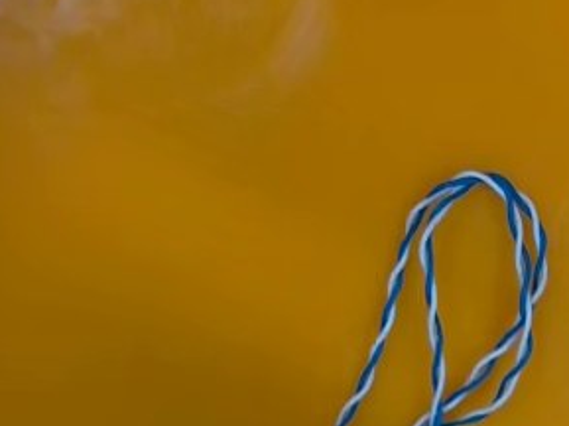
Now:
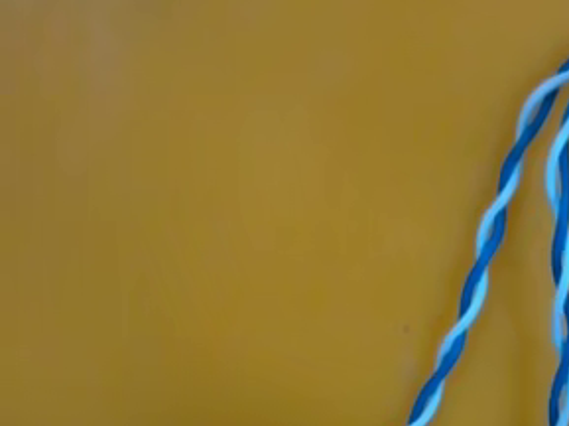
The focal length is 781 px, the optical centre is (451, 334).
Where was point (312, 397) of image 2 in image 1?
[299, 380]
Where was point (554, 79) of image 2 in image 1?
[423, 202]
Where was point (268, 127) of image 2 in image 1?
[270, 234]
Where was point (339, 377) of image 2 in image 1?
[314, 368]
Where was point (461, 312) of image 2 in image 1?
[381, 327]
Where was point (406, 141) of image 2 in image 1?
[345, 238]
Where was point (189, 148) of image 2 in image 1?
[228, 247]
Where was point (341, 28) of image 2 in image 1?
[307, 181]
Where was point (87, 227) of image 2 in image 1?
[173, 292]
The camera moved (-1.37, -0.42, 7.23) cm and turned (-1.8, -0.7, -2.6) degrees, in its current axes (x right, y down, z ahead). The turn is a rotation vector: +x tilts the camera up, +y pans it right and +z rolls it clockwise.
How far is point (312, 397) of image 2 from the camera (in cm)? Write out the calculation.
Match in image 1: (299, 380)
Lens distortion: small
Corrected for the turn = (299, 380) rotated by (1.8, 0.7, 2.6) degrees = (308, 349)
Parallax in y = 349 - 397 = -48 px
Pixels from centre = 349 - 334 = 15 px
Depth = (focal length * move down - pixels from centre * move ahead) / parallax = (781 * (-0.42) - 15 * 7.23) / (-48) = (-328.02 - 108.45) / (-48) = -436.47 / (-48) = 9.1 cm
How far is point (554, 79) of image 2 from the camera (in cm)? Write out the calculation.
Match in image 1: (423, 202)
Lens distortion: small
Corrected for the turn = (423, 202) rotated by (1.8, 0.7, 2.6) degrees = (439, 176)
Parallax in x = 439 - 554 = -115 px
Pixels from centre = 439 - 451 = -12 px
Depth = (focal length * move right - pixels from centre * move ahead) / parallax = (781 * (-1.37) - (-12) * 7.23) / (-115) = (-1069.97 - (-86.76)) / (-115) = -983.21 / (-115) = 8.5 cm
